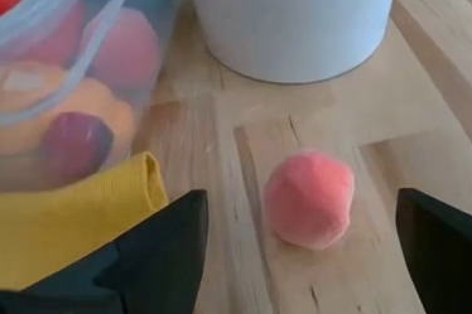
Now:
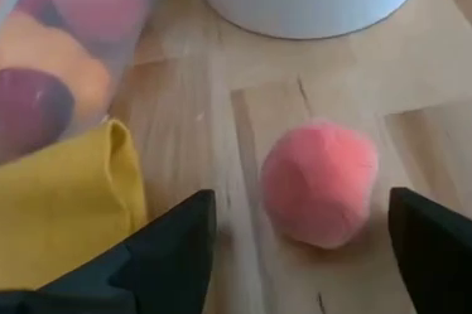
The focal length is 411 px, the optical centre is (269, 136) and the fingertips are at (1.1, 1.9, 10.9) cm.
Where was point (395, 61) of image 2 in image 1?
[366, 101]
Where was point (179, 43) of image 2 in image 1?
[188, 87]
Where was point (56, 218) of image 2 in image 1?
[98, 231]
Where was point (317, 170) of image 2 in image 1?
[309, 188]
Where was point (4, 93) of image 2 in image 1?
[62, 134]
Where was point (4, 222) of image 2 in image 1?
[56, 235]
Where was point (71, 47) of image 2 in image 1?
[106, 94]
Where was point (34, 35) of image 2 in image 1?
[80, 88]
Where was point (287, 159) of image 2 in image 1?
[284, 180]
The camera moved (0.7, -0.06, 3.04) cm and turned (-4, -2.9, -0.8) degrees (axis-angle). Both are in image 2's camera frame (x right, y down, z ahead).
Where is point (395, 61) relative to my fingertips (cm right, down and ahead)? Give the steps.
In image 1: (366, 101)
Lens distortion: small
With the camera's turn undone = (366, 101) rotated by (4, 2.9, 0.8) degrees = (390, 73)
Shift in y = 73 - 61 = 12 px
Pixels from centre = 73 - 136 = -63 px
Depth = (focal length × move down - pixels from centre × move ahead) / shift = (411 × (-0.06) - (-63) × 3.04) / 12 = (-24.66 - (-191.52)) / 12 = 166.86 / 12 = 13.9 cm
Right of the camera = (x - centre x) × depth / focal length = (395 - 269) × 13.9 / 411 = 4.3 cm
Down from the camera = (y - centre y) × depth / focal length = (61 - 136) × 13.9 / 411 = -2.5 cm
From the fingertips = (right, down, depth) - fingertips = (4.3, -2.5, 13.9) - (1.1, 1.9, 10.9) = (3.2, -4.4, 3.0) cm
Would closing now pinch that exact spot? no
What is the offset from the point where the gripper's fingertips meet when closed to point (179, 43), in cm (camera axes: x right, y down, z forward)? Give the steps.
In image 1: (188, 87)
Lens distortion: small
With the camera's turn undone = (188, 87) rotated by (4, 2.9, 0.8) degrees = (210, 57)
Shift in x = 210 - 179 = 31 px
Pixels from centre = 210 - 269 = -59 px
Depth = (focal length × move right - pixels from centre × move ahead) / shift = (411 × 0.7 - (-59) × 3.04) / 31 = (287.7 - (-179.36)) / 31 = 467.06 / 31 = 15.1 cm
Right of the camera = (x - centre x) × depth / focal length = (179 - 269) × 15.1 / 411 = -3.3 cm
Down from the camera = (y - centre y) × depth / focal length = (43 - 136) × 15.1 / 411 = -3.4 cm
From the fingertips = (right, down, depth) - fingertips = (-3.3, -3.4, 15.1) - (1.1, 1.9, 10.9) = (-4.4, -5.3, 4.2) cm
Would closing now pinch that exact spot? no
